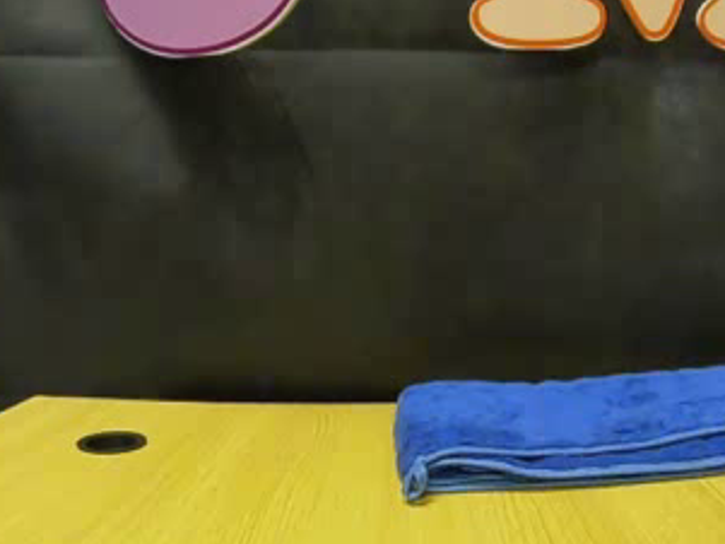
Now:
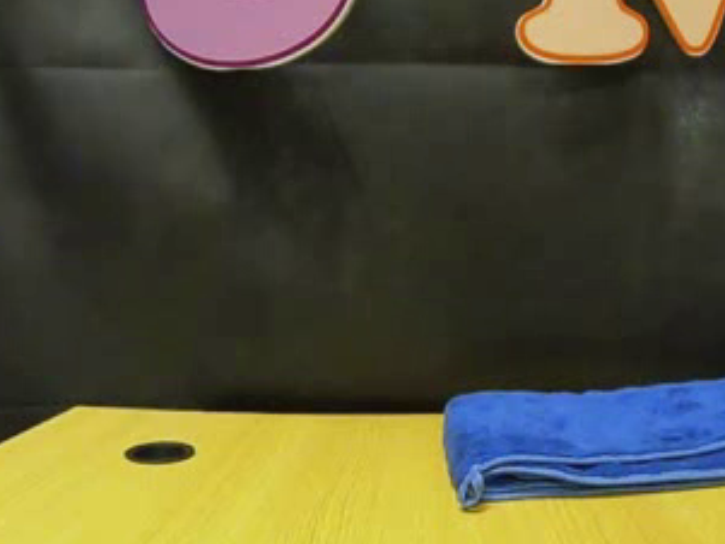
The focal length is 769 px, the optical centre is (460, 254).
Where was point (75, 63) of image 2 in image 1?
[33, 52]
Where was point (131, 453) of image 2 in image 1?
[83, 443]
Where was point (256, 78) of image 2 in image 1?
[211, 65]
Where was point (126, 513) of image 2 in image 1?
[73, 504]
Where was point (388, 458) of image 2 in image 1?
[337, 449]
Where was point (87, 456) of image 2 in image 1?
[40, 445]
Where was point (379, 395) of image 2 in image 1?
[336, 385]
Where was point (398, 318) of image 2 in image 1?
[352, 307]
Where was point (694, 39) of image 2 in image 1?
[653, 24]
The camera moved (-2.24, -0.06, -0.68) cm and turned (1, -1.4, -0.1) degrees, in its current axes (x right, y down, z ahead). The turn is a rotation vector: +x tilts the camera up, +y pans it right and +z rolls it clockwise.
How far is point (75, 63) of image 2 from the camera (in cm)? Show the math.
Match in image 1: (33, 52)
Lens distortion: too large to triangulate
Depth ≈ 60.8 cm
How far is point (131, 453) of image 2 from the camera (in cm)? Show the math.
Match in image 1: (83, 443)
Lens distortion: too large to triangulate
Depth ≈ 51.9 cm
